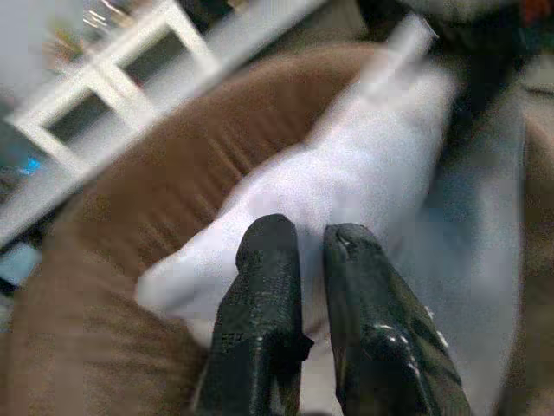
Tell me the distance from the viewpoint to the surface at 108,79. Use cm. It's 117.9 cm away.
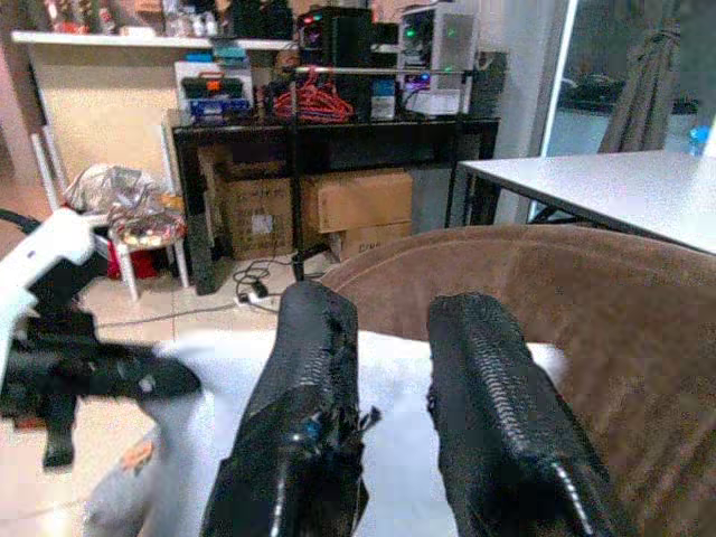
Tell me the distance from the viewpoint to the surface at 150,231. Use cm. It's 177.4 cm away.
